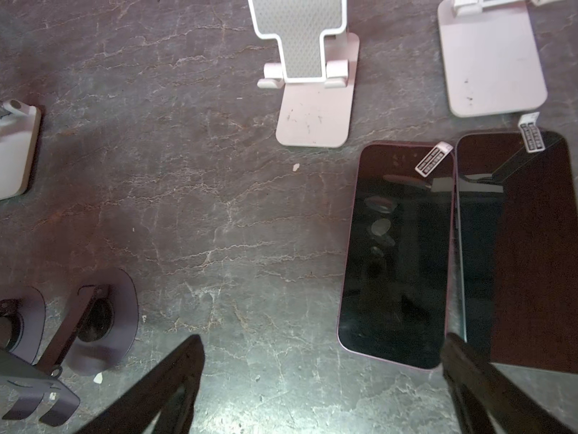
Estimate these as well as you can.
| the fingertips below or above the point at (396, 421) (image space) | above |
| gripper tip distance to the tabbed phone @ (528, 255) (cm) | 15.3 |
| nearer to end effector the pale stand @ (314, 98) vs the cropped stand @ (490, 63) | pale stand |
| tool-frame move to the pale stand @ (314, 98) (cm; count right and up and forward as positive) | [-0.6, 7.6, 18.0] |
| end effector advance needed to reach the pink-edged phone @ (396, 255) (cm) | 8.2 |
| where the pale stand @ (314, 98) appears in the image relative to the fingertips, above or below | above |
